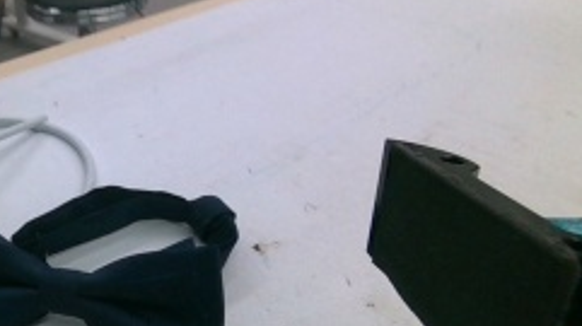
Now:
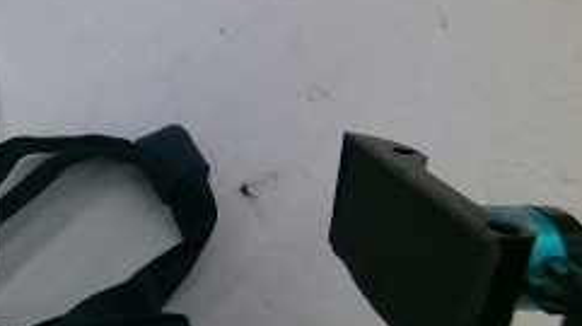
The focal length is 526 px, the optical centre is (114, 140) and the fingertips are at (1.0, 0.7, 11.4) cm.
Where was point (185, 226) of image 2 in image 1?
[214, 242]
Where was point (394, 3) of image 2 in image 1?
[361, 172]
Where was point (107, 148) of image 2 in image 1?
[168, 202]
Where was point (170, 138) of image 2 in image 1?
[210, 200]
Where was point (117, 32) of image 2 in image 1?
[180, 162]
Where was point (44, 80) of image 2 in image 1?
[128, 179]
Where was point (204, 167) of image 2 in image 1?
[231, 213]
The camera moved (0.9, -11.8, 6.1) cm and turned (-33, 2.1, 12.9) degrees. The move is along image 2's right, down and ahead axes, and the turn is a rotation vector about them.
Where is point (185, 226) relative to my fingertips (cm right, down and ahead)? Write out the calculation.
Same point in image 1: (214, 242)
Lens distortion: small
Without the rotation = (214, 242) rotated by (33, -2.1, -12.9) degrees = (185, -95)
Shift in y = -95 - 226 = -321 px
Pixels from centre = -95 - 140 = -235 px
Depth = (focal length · move down - pixels from centre · move ahead) / shift = (526 · (-11.8) - (-235) · 6.1) / (-321) = (-6206.8 - (-1433.5)) / (-321) = -4773.3 / (-321) = 14.9 cm
Right of the camera = (x - centre x) · depth / focal length = (185 - 114) · 14.9 / 526 = 2.0 cm
Down from the camera = (y - centre y) · depth / focal length = (226 - 140) · 14.9 / 526 = 2.4 cm
Offset = (right, down, depth) - fingertips = (2.0, 2.4, 14.9) - (1.0, 0.7, 11.4) = (1.0, 1.7, 3.5) cm
Between the fingers? no
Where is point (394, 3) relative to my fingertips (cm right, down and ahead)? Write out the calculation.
Same point in image 1: (361, 172)
Lens distortion: small
Without the rotation = (361, 172) rotated by (33, -2.1, -12.9) degrees = (342, -222)
Shift in y = -222 - 3 = -225 px
Pixels from centre = -222 - 140 = -362 px
Depth = (focal length · move down - pixels from centre · move ahead) / shift = (526 · (-11.8) - (-362) · 6.1) / (-225) = (-6206.8 - (-2208.2)) / (-225) = -3998.6 / (-225) = 17.8 cm
Right of the camera = (x - centre x) · depth / focal length = (394 - 114) · 17.8 / 526 = 9.5 cm
Down from the camera = (y - centre y) · depth / focal length = (3 - 140) · 17.8 / 526 = -4.6 cm
Offset = (right, down, depth) - fingertips = (9.5, -4.6, 17.8) - (1.0, 0.7, 11.4) = (8.5, -5.3, 6.4) cm
Between the fingers? no
